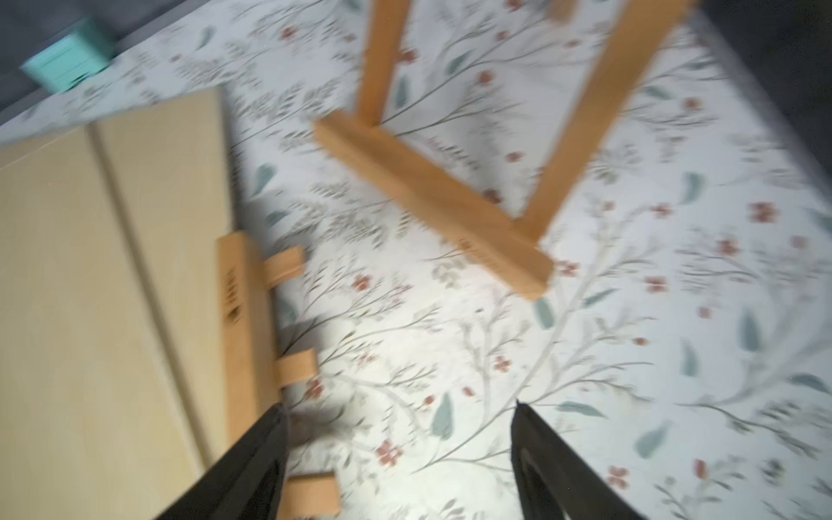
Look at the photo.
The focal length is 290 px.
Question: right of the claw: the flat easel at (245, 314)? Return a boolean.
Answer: False

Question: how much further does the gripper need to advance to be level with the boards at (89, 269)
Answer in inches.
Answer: 5.1 in along the approach axis.

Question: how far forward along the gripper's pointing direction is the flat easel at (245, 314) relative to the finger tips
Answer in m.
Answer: Still 0.095 m.

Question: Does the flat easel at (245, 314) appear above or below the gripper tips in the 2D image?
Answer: In the 2D image, the flat easel at (245, 314) is above the gripper tips.

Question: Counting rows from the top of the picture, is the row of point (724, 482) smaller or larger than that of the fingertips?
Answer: The row number is larger for point (724, 482).

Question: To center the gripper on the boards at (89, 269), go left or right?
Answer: Left for the boards at (89, 269).

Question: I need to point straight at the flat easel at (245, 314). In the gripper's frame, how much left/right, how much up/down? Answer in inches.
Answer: You'd move 4.2 in left and 1.3 in down.

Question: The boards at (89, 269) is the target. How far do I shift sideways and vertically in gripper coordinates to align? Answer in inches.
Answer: Move the gripper 9.4 in left and 0.8 in down.

